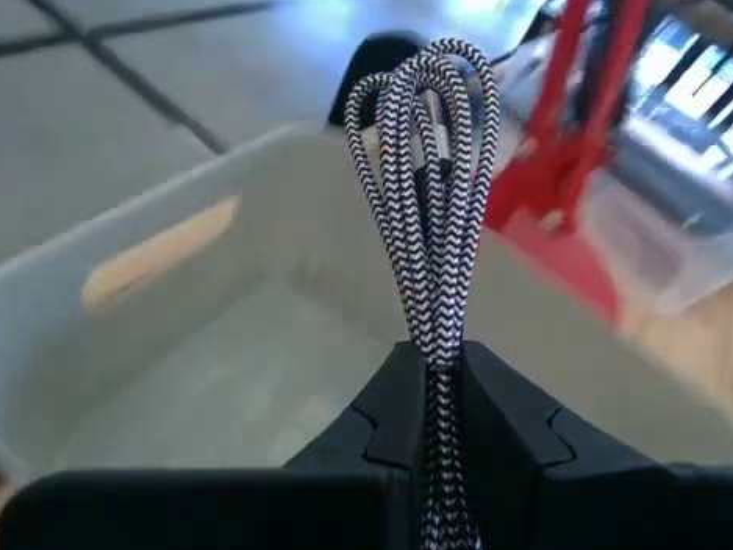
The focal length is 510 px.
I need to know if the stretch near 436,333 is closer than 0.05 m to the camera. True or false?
false
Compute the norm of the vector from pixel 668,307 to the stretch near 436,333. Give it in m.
0.291 m
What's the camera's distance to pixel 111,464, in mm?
164 mm
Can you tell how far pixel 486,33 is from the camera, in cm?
292.4 cm
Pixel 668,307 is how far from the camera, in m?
0.326 m
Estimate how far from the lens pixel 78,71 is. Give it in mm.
1567 mm
